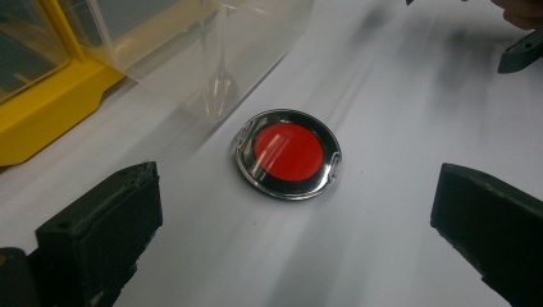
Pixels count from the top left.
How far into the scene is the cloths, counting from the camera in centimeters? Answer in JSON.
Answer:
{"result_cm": null}
